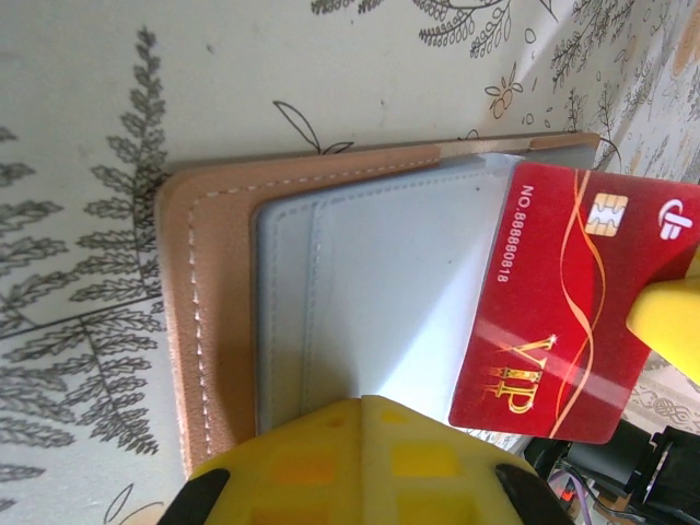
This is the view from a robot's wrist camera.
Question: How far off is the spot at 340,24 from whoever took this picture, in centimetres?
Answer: 6.5 cm

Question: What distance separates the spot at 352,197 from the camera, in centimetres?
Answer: 6.9 cm

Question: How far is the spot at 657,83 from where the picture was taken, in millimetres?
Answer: 210 mm

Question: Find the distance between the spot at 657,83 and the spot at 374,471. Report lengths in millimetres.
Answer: 241 mm

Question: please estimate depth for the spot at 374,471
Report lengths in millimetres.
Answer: 62 mm

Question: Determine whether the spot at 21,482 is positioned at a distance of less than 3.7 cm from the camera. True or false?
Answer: false

